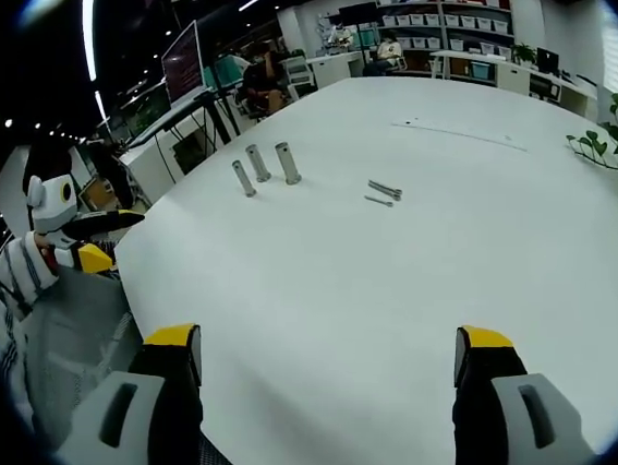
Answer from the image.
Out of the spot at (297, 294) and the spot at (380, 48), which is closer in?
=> spot at (297, 294)
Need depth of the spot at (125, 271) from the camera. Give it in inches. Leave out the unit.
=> 13.3
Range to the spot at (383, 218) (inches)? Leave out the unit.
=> 10.1
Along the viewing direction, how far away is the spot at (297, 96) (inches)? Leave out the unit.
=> 86.7
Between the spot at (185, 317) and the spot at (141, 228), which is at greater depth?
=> spot at (141, 228)
